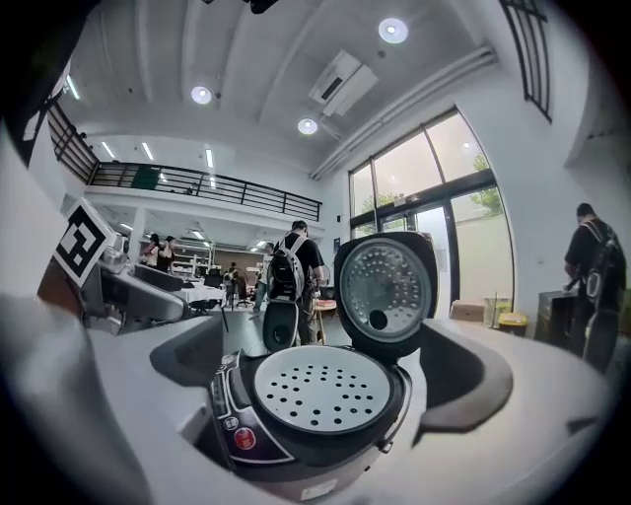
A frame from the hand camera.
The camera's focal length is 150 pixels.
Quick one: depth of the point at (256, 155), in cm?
431.9 cm from the camera.
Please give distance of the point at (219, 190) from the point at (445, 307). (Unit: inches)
About 234.9 in.
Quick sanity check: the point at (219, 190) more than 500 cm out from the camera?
No
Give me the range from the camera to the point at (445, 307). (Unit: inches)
79.1 in, roughly.
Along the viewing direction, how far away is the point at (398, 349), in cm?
Depth: 24.5 cm.
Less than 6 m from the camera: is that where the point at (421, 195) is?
Yes
